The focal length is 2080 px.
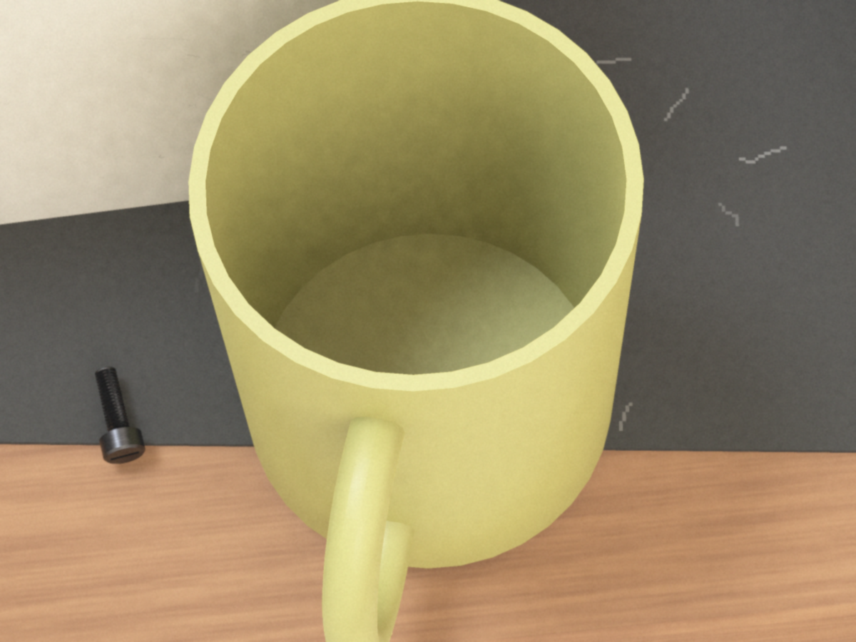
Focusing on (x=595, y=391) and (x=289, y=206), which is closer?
(x=595, y=391)

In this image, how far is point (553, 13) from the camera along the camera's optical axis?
0.507m

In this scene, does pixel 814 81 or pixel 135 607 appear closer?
pixel 135 607

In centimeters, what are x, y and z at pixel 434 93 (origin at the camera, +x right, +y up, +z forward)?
(0.1, 4.6, 42.1)

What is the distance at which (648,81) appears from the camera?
499mm

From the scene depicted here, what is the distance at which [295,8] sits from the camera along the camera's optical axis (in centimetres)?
42.1

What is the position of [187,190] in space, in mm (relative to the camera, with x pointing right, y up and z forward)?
(-56, 30, 484)

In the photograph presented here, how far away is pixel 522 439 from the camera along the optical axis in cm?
39.2

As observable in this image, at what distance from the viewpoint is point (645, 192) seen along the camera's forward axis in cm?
48.6

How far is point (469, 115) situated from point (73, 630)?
0.458 ft

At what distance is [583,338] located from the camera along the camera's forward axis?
0.369m

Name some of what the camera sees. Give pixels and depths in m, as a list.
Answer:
- bolt [119, 433]: 0.455 m

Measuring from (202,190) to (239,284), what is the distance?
0.172ft

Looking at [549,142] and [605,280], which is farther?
[549,142]

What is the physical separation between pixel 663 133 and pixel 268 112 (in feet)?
0.413

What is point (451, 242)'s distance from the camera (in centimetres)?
47.8

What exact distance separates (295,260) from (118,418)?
0.172 feet

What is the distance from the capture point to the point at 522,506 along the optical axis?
42.9cm
